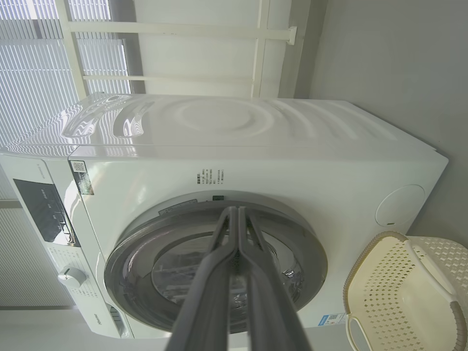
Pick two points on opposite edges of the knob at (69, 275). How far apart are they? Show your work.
Real size ≈ 5.4 cm
Opposite edges: (62, 270), (81, 284)
Size in pixels = √((81 − 62)² + (284 − 270)²) = 24 px
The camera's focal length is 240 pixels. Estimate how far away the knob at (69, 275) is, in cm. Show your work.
Distance = focal length × real size / size in pixels = 240 × 5.4 / 24 = 54.0 cm
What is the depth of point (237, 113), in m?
0.594
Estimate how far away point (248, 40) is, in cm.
112.6
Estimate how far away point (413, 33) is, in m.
0.558
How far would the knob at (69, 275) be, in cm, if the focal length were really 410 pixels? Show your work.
Distance = focal length × real size / size in pixels = 410 × 5.4 / 24 = 92.2 cm
